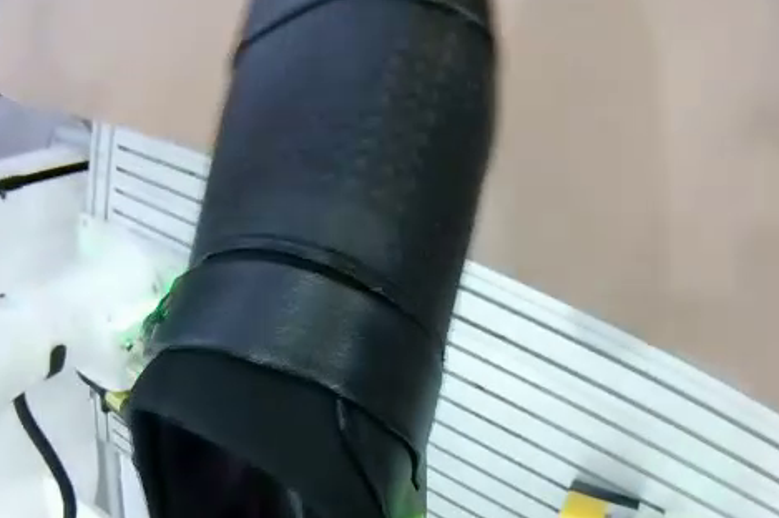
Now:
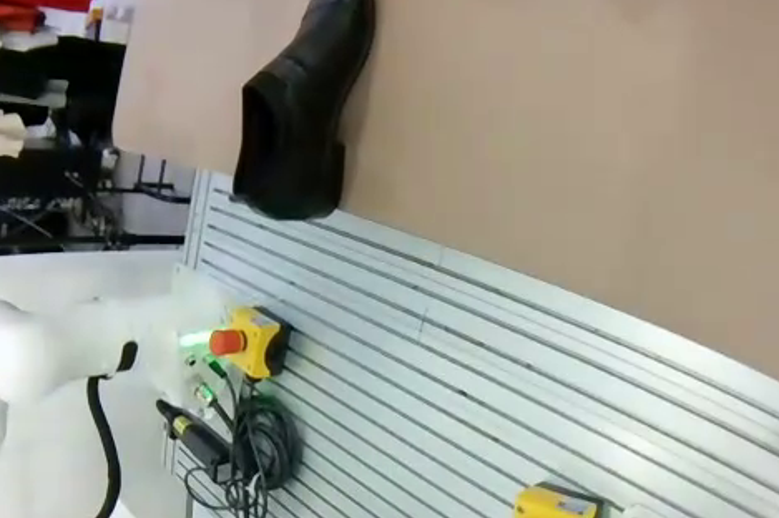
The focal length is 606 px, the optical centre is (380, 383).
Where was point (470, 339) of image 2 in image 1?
[489, 330]
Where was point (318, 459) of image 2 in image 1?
hidden
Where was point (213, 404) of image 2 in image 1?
hidden
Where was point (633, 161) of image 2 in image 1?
[776, 227]
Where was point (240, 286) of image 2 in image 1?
[169, 244]
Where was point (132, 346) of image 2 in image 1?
[59, 350]
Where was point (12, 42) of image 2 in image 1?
out of view
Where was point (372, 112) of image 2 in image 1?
hidden
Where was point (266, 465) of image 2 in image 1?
hidden
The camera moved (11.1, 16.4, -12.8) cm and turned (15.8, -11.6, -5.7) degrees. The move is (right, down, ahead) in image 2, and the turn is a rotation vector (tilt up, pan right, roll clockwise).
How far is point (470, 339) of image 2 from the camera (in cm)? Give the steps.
Same point in image 1: (489, 330)
Lens distortion: small
Corrected for the turn = (489, 330) rotated by (-15.8, 11.6, 5.7) degrees = (623, 519)
Disparity in y = 519 - 339 = 180 px
Pixels from centre = 519 - 383 = 136 px
Depth = (focal length * move down - pixels from centre * move ahead) / disparity = (606 * 16.4 - 136 * (-12.8)) / 180 = (9938.4 - (-1740.8)) / 180 = 11679.2 / 180 = 64.9 cm
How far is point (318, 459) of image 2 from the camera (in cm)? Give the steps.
Same point in image 1: hidden, so can't triangulate
Estimated depth ~ 84.6 cm
